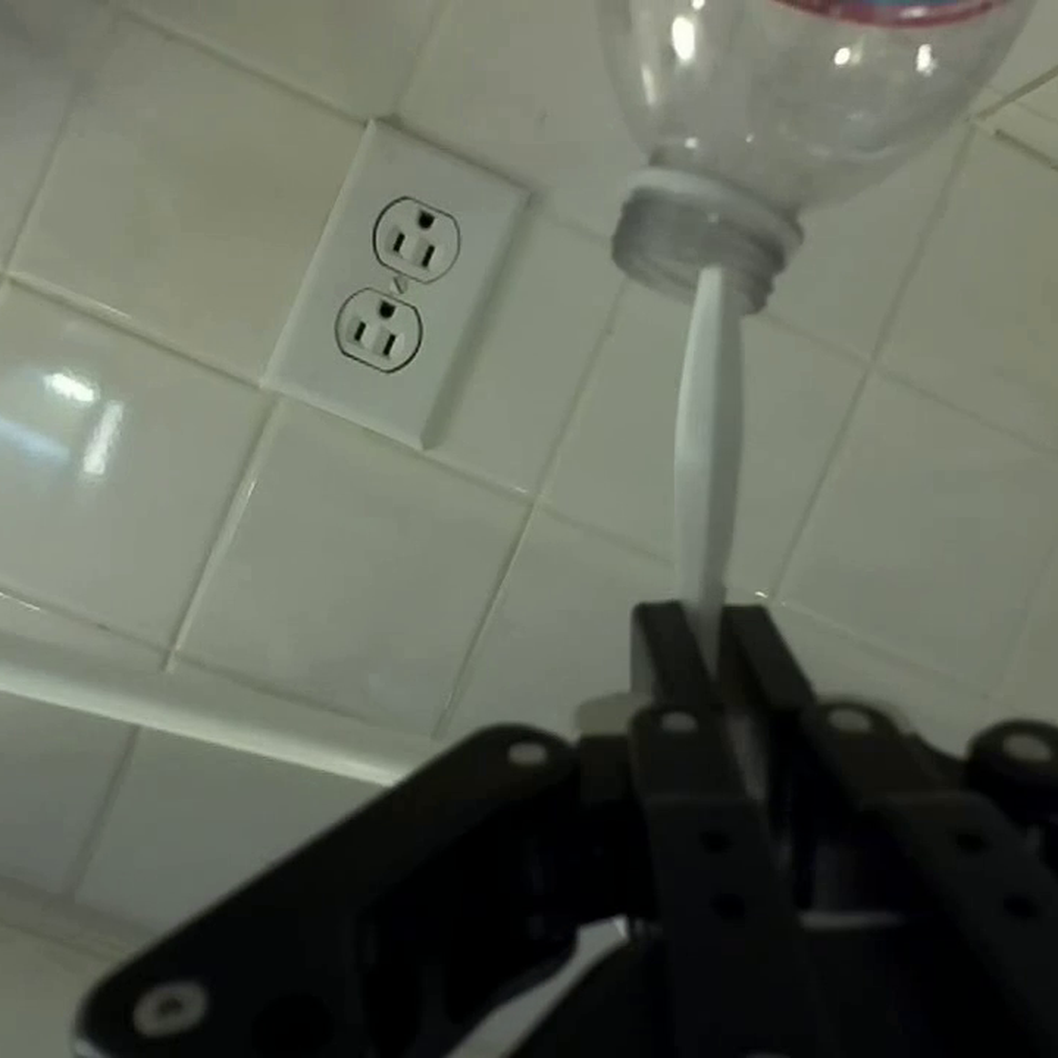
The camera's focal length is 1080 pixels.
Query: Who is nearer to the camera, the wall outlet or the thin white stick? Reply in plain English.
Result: The wall outlet and the thin white stick differ in depth, and the closer of them is the thin white stick.
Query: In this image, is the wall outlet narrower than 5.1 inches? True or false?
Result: True
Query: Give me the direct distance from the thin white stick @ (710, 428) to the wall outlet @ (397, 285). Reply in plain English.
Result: Measured in 3D, the distance from the thin white stick to the wall outlet is 11.0 inches.
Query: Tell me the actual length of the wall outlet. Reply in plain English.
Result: In real life, the wall outlet is about 4.4 inches long.
